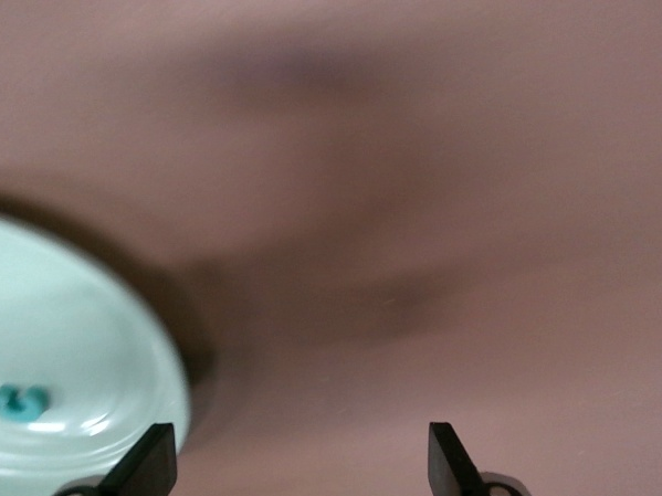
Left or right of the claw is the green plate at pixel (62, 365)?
left
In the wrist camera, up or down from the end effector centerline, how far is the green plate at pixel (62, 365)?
6mm up
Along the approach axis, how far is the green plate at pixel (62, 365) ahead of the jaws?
62mm
